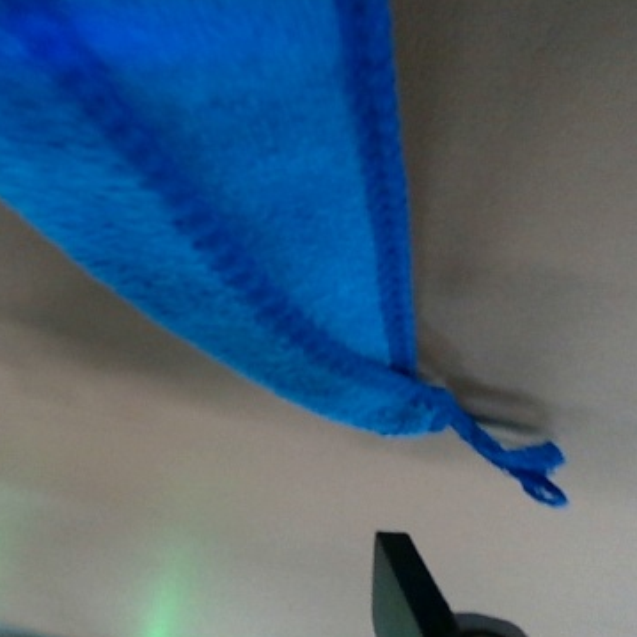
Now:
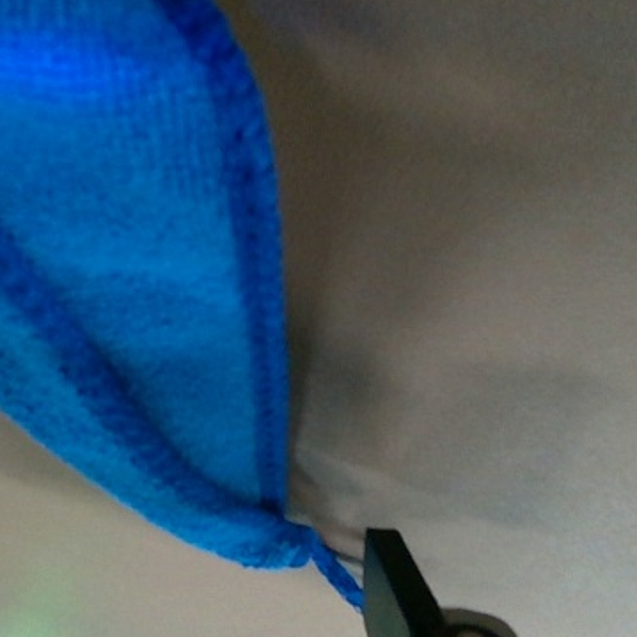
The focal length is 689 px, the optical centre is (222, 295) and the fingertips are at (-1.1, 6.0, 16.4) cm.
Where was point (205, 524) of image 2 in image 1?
[338, 388]
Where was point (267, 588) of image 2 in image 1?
[408, 460]
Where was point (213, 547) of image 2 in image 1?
[348, 416]
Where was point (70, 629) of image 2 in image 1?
[216, 538]
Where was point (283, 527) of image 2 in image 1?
[417, 389]
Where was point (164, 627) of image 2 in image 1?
[308, 521]
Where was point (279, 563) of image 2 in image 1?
[418, 428]
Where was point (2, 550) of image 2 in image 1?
[143, 468]
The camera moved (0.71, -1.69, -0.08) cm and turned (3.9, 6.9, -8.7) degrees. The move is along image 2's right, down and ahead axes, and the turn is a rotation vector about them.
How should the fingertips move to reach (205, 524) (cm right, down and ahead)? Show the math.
In image 1: (338, 388)
Lens distortion: small
Corrected for the turn = (338, 388) rotated by (-3.9, -6.9, 8.7) degrees = (236, 445)
Shift in y = 445 − 524 = -79 px
Pixels from centre = 445 − 295 = 150 px
Depth = (focal length × move down − pixels from centre × move ahead) / shift = (689 × (-1.69) − 150 × (-0.08)) / (-79) = (-1164.41 − (-12)) / (-79) = -1152.41 / (-79) = 14.6 cm
Right of the camera = (x − centre x) × depth / focal length = (205 − 222) × 14.6 / 689 = -0.4 cm
Down from the camera = (y − centre y) × depth / focal length = (524 − 295) × 14.6 / 689 = 4.9 cm
From the fingertips = (right, down, depth) − fingertips = (-0.4, 4.9, 14.6) − (-1.1, 6.0, 16.4) = (0.7, -1.1, -1.8) cm
Would the fingertips close on that exact spot? maybe
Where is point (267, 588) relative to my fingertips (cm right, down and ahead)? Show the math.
In image 1: (408, 460)
Lens distortion: small
Corrected for the turn = (408, 460) rotated by (-3.9, -6.9, 8.7) degrees = (294, 526)
Shift in y = 526 − 588 = -62 px
Pixels from centre = 526 − 295 = 231 px
Depth = (focal length × move down − pixels from centre × move ahead) / shift = (689 × (-1.69) − 231 × (-0.08)) / (-62) = (-1164.41 − (-18.48)) / (-62) = -1145.93 / (-62) = 18.5 cm
Right of the camera = (x − centre x) × depth / focal length = (267 − 222) × 18.5 / 689 = 1.2 cm
Down from the camera = (y − centre y) × depth / focal length = (588 − 295) × 18.5 / 689 = 7.9 cm
From the fingertips = (right, down, depth) − fingertips = (1.2, 7.9, 18.5) − (-1.1, 6.0, 16.4) = (2.3, 1.9, 2.1) cm
Would the fingertips close on that exact spot? no
